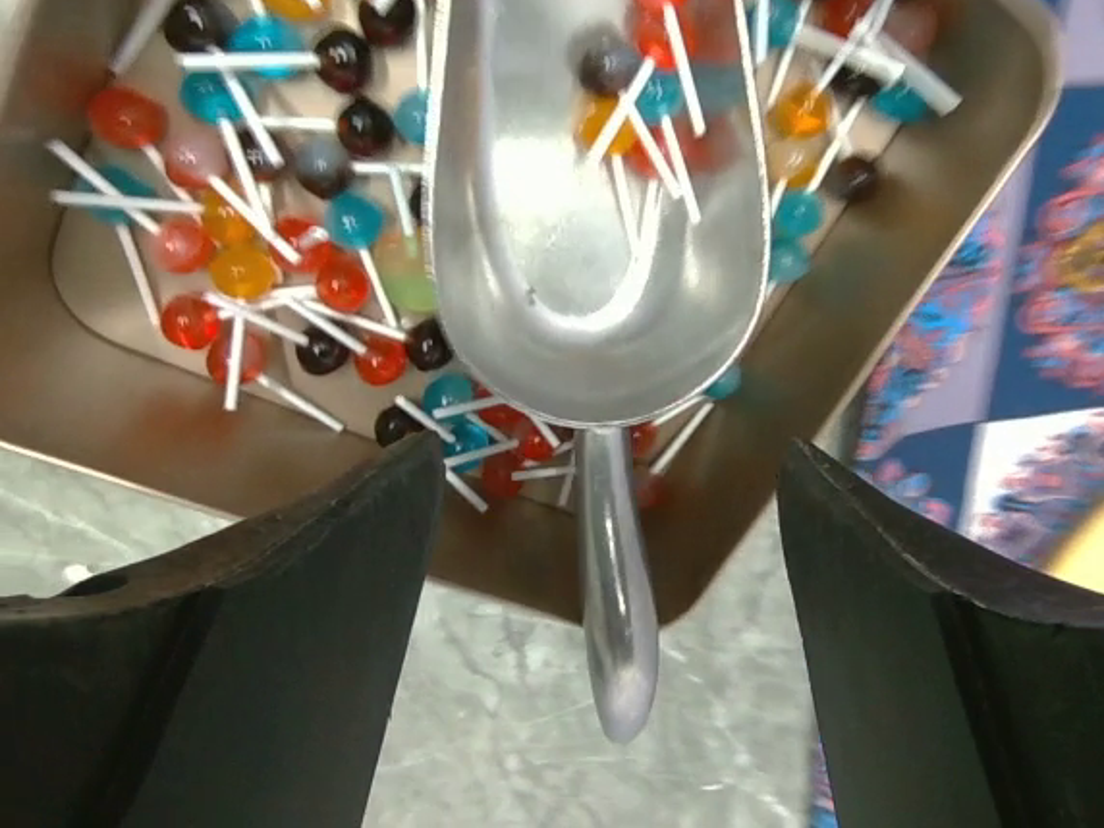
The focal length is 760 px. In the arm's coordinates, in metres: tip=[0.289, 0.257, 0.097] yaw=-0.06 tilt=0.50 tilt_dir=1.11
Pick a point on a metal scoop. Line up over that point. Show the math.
Metal scoop: at (579, 192)
Where the gripper would land: (568, 341)
Gap right in the image ≈ 0.007 m
Gap up in the image ≈ 0.037 m
Image right, in the arm's axes = (cos(yaw), sin(yaw)) = (cos(-0.06), sin(-0.06)) = (0.998, -0.060)
Image up, in the arm's axes = (-sin(yaw), cos(yaw)) = (0.060, 0.998)
Move = gap right · image right + gap up · image up = 0.007 · (0.998, -0.060) + 0.037 · (0.060, 0.998) = (0.009, 0.037) m
Goal = tip + move = (0.289, 0.257) + (0.009, 0.037) = (0.298, 0.294) m
Length of the move = √(0.009² + 0.037²) = 0.038 m
Lined up already (within 0.02 m)? 0.038 ≥ 0.02, so no
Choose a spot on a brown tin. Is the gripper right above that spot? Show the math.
Brown tin: at (946, 192)
Where the gripper would land: (568, 341)
Gap right in the image ≈ 0.093 m
Gap up in the image ≈ 0.040 m
Image right, in the arm's axes = (cos(yaw), sin(yaw)) = (cos(-0.06), sin(-0.06)) = (0.998, -0.060)
Image up, in the arm's axes = (-sin(yaw), cos(yaw)) = (0.060, 0.998)
Move = gap right · image right + gap up · image up = 0.093 · (0.998, -0.060) + 0.040 · (0.060, 0.998) = (0.095, 0.034) m
Goal = tip + move = (0.289, 0.257) + (0.095, 0.034) = (0.384, 0.291) m
Length of the move = √(0.095² + 0.034²) = 0.101 m
Lined up (within 0.02 m)? 0.101 ≥ 0.02, so no
